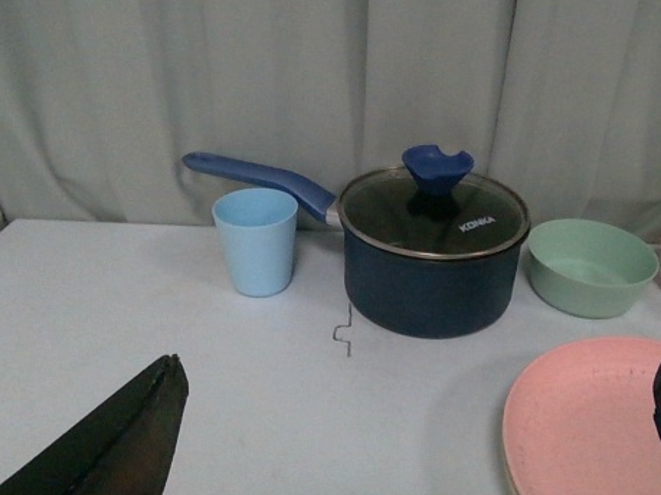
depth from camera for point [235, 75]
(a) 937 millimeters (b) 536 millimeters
b
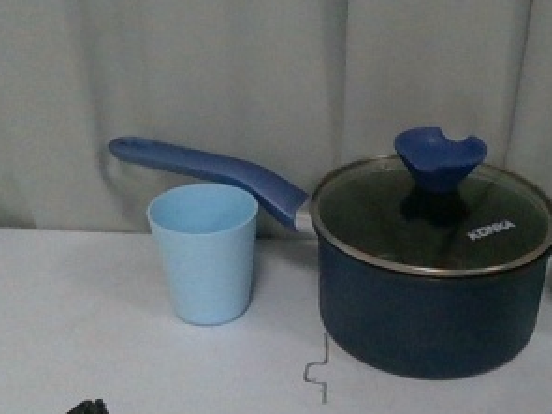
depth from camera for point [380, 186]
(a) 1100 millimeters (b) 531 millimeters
b
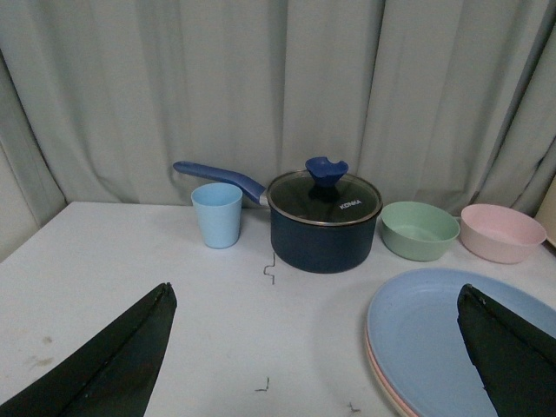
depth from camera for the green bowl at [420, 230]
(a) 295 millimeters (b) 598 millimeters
b
